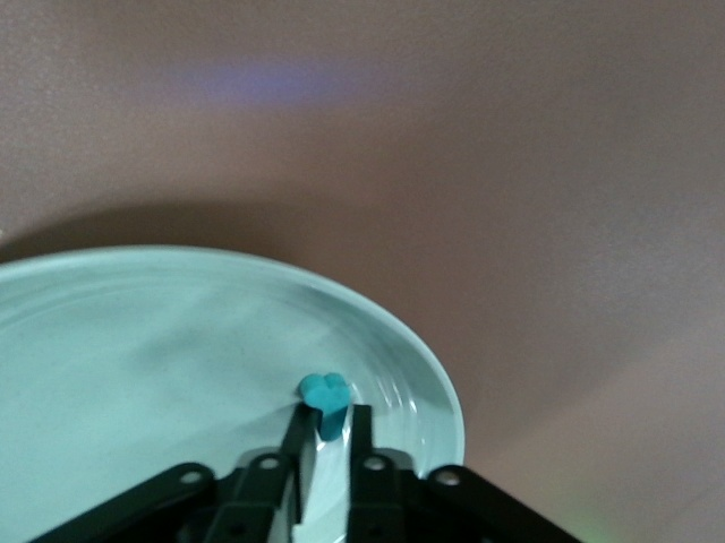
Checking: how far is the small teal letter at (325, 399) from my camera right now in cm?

14.2 cm

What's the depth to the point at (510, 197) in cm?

13.9 cm

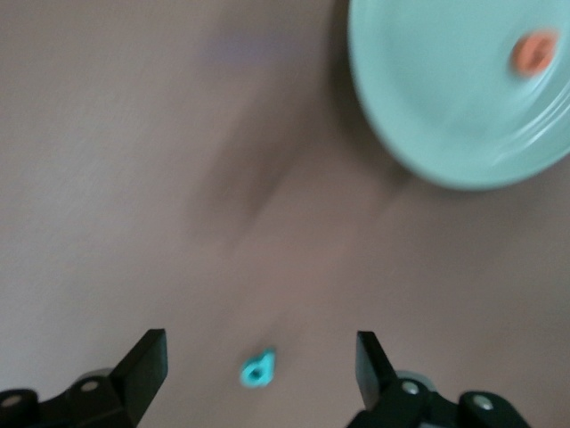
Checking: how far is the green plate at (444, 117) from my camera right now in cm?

22.4 cm

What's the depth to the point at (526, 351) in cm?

32.8 cm

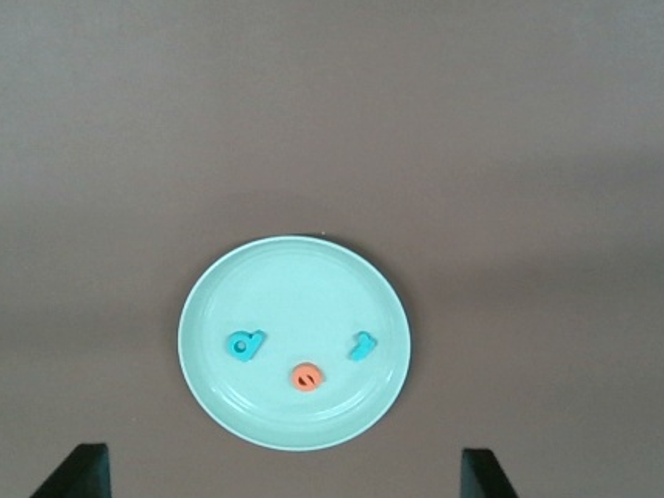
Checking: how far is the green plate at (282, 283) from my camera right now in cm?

51.1 cm

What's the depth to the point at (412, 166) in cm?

48.7 cm

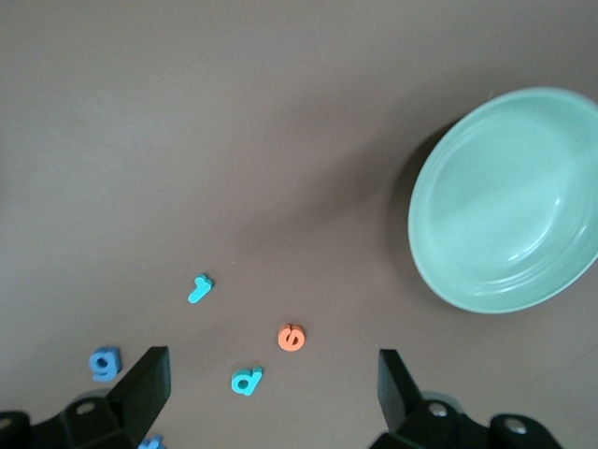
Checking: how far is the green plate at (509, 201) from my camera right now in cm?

32.2 cm

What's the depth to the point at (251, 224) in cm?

31.7 cm

